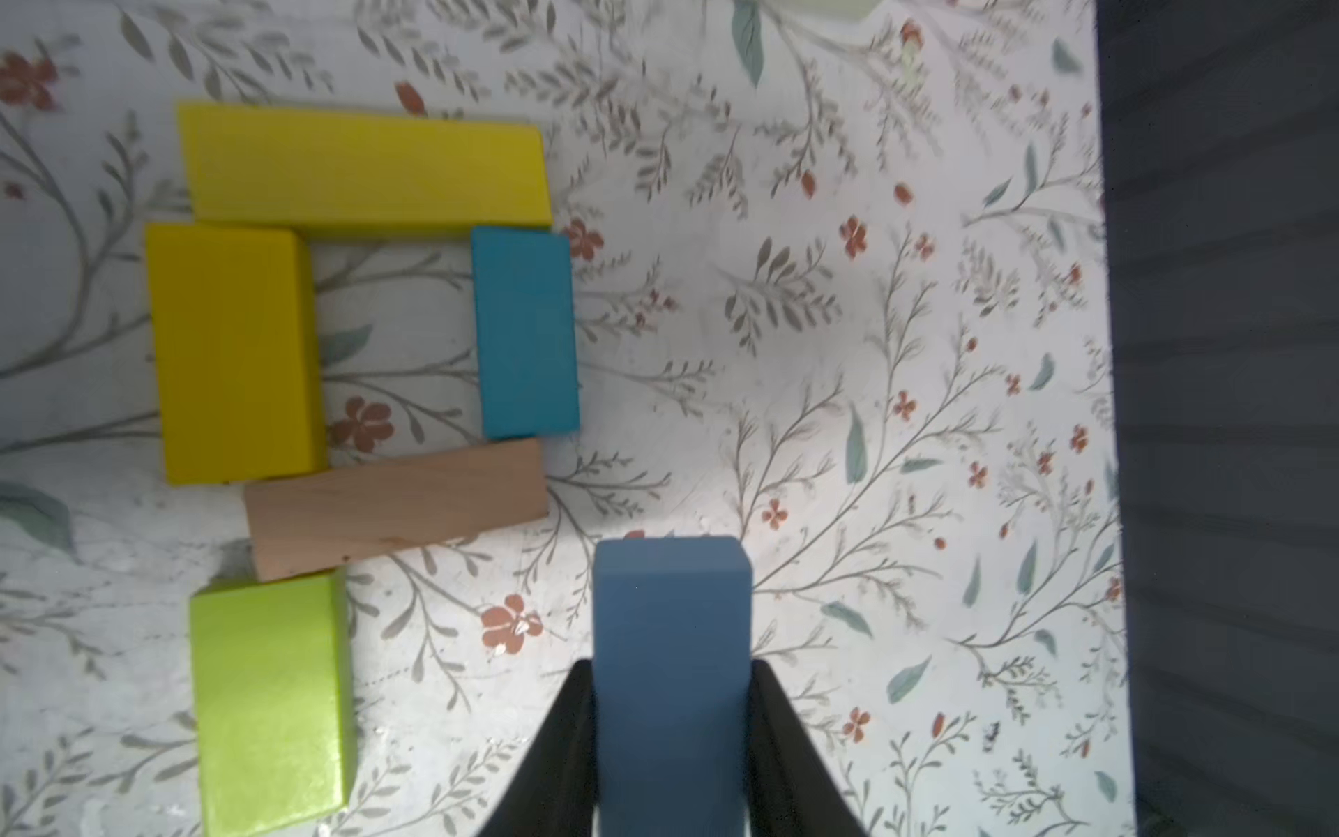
> To shift a digital zoom from framing the light blue block near [523, 263] to framing the green block near [267, 632], which horizontal direction must the view pan in the image, left or right?
left
> Does a push to the right in the image carry the light blue block near [523, 263] toward or away from the green block near [267, 632]?
away from
> Is the outer yellow block near [323, 172] neither left of the centre nor in the exact middle of the photo?
no
> If you rotated this photo by 180 degrees, would the green block near [267, 632] be the higher of the two, compared with the outer yellow block near [323, 172]?
yes
> Would the outer yellow block near [323, 172] be left of centre in a horizontally flipped copy of this image?
no
